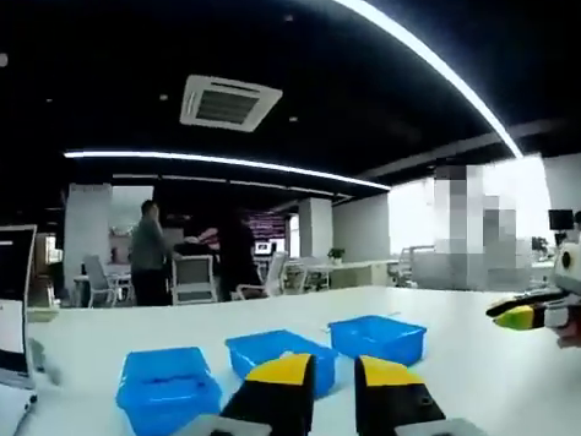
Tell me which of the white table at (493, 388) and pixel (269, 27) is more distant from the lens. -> pixel (269, 27)
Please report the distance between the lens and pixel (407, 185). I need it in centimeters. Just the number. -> 494.3
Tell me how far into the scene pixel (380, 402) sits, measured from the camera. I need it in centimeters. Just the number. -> 6.3
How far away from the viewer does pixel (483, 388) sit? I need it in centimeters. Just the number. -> 21.1
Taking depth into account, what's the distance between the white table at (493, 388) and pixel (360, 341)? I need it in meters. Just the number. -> 0.236
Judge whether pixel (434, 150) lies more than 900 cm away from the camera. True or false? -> False
